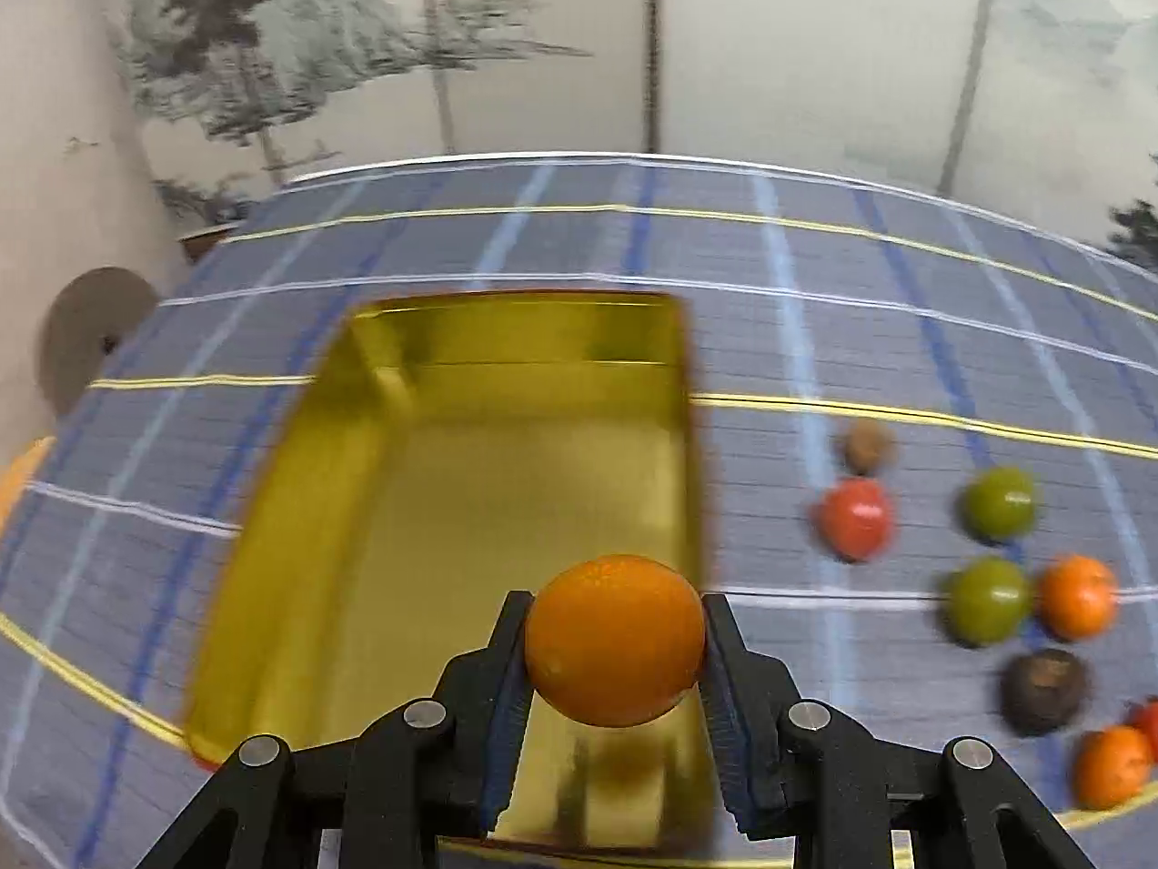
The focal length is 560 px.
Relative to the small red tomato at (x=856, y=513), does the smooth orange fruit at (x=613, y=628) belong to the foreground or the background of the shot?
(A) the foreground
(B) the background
(A)
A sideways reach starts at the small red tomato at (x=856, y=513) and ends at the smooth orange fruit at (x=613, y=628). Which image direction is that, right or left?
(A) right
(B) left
(B)
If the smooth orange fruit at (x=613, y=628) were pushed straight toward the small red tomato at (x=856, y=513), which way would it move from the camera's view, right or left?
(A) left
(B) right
(B)
